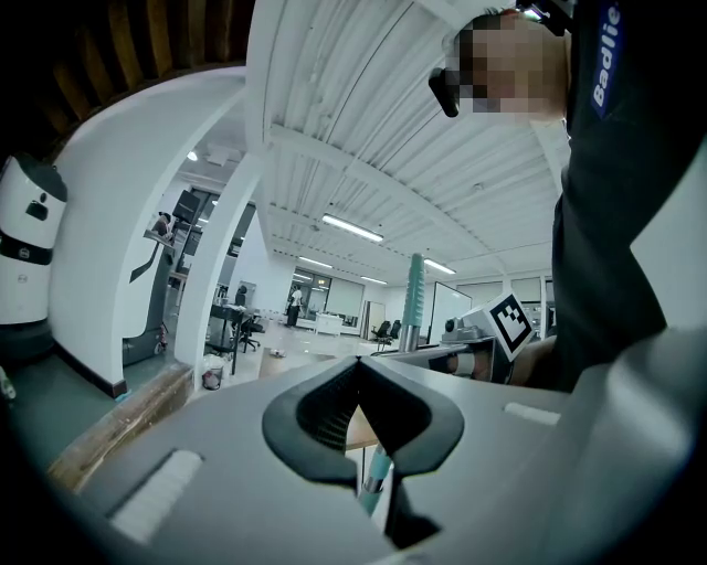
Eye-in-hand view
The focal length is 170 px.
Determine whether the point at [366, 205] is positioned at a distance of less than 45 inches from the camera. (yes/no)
no
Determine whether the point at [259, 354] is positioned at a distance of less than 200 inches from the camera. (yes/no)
yes
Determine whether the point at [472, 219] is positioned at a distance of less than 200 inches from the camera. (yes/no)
yes
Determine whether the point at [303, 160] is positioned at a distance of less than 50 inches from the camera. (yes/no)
no
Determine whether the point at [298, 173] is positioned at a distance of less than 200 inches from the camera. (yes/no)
yes
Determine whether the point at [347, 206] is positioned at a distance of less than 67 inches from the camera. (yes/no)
no
